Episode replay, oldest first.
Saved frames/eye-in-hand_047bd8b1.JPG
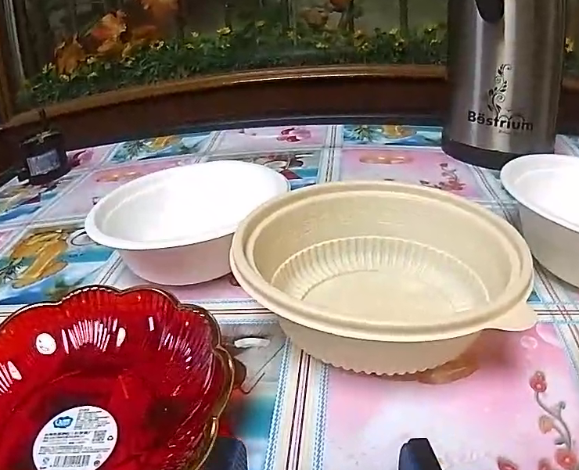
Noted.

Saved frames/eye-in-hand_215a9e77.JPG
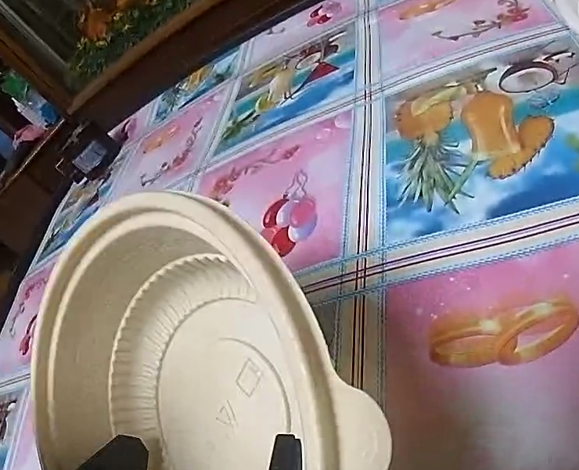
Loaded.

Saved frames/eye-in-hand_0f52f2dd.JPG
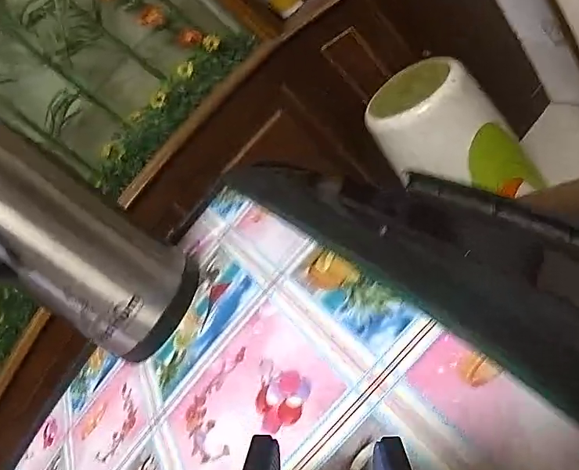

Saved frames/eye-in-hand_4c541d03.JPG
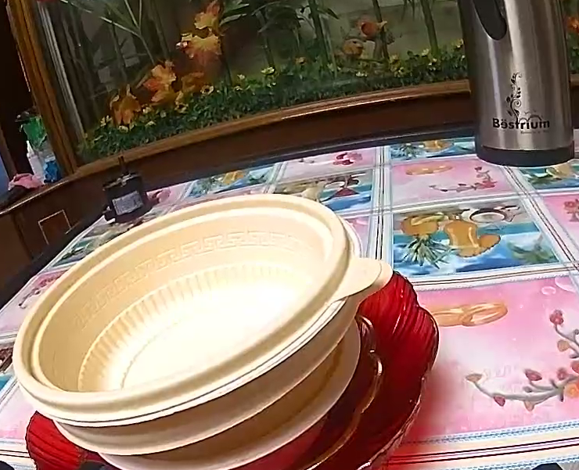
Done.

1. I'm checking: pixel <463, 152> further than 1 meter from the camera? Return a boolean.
false
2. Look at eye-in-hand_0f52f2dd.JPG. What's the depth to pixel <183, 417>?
0.335 meters
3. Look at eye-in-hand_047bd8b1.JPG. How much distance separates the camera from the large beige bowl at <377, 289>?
0.274 meters
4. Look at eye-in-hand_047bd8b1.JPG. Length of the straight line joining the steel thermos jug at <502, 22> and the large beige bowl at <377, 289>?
0.304 meters
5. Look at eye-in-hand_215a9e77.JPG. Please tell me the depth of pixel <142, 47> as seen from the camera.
1.247 meters
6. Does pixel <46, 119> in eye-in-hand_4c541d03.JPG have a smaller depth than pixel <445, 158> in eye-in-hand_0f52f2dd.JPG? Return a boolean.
false
